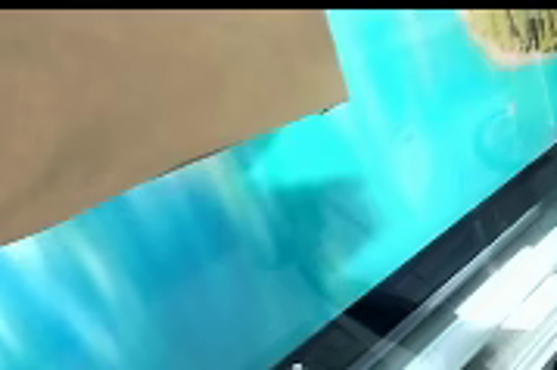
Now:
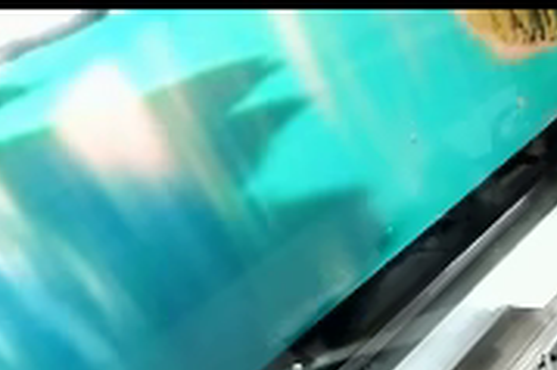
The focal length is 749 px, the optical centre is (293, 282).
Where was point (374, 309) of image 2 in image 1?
[371, 321]
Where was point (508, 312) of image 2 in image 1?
[498, 332]
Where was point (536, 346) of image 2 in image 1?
[524, 368]
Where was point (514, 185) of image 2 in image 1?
[513, 205]
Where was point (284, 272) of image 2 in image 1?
[287, 279]
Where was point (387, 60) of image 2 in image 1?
[402, 71]
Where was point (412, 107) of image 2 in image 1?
[422, 120]
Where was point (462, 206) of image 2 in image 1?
[462, 223]
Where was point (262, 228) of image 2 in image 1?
[269, 233]
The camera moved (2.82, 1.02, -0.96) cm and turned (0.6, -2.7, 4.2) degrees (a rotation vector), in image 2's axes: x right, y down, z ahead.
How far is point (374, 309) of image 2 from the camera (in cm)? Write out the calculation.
Same point in image 1: (371, 321)
Lens distortion: small
Without the rotation = (371, 321) rotated by (-0.6, 2.7, -4.2) degrees = (410, 322)
Parallax in x = 410 - 374 = 36 px
Pixels from centre = 410 - 293 = 117 px
Depth = (focal length × move right - pixels from centre × move ahead) / parallax = (749 × 2.82 - 117 × (-0.96)) / 36 = (2112.18 - (-112.32)) / 36 = 2224.5 / 36 = 61.8 cm
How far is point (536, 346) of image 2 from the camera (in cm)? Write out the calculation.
Same point in image 1: (524, 368)
Lens distortion: small
Without the rotation = (524, 368) rotated by (-0.6, 2.7, -4.2) degrees = (570, 359)
Parallax in x = 570 - 536 = 34 px
Pixels from centre = 570 - 293 = 277 px
Depth = (focal length × move right - pixels from centre × move ahead) / parallax = (749 × 2.82 - 277 × (-0.96)) / 34 = (2112.18 - (-265.92)) / 34 = 2378.1 / 34 = 69.9 cm
